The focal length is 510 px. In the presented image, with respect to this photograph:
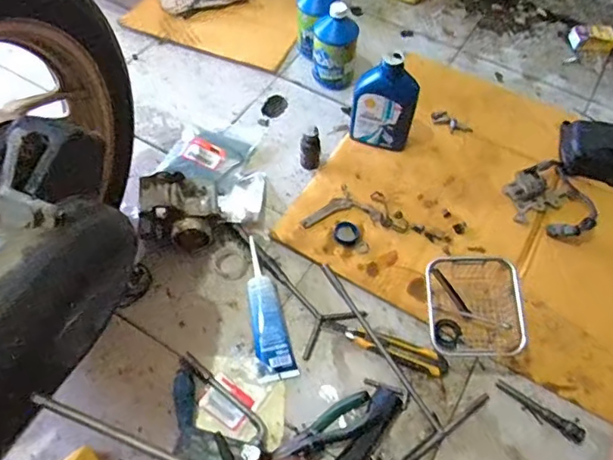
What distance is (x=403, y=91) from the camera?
2.951 ft

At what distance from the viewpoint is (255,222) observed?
878 millimetres

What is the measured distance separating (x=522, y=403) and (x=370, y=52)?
0.891 metres

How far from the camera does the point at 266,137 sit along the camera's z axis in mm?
1020

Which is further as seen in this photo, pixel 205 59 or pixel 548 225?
pixel 205 59

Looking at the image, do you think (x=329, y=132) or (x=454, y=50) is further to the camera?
(x=454, y=50)

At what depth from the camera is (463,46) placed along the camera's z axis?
1.234 metres

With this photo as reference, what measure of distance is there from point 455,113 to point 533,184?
0.269 meters

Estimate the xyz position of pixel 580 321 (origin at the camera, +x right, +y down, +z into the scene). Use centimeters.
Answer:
(46.1, 15.4, 85.0)

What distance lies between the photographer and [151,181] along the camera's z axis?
0.805m

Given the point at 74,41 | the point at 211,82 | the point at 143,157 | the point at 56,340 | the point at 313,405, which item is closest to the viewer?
the point at 56,340

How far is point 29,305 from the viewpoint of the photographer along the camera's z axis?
469 millimetres

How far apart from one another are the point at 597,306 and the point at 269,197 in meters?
0.609

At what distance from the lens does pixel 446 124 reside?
1066 millimetres

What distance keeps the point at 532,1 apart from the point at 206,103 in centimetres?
89.5

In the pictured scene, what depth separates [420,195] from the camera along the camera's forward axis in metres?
0.952

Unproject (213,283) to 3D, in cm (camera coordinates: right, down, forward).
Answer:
(-15.4, 8.9, 84.3)

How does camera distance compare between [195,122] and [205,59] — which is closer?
[195,122]

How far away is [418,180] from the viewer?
97.1cm

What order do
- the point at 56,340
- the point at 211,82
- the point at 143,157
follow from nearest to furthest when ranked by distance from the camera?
the point at 56,340
the point at 143,157
the point at 211,82

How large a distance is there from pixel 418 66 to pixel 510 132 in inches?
9.80

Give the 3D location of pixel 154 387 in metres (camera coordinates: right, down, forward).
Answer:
(-0.226, 0.235, 0.754)

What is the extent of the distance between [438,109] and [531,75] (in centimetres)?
27.5
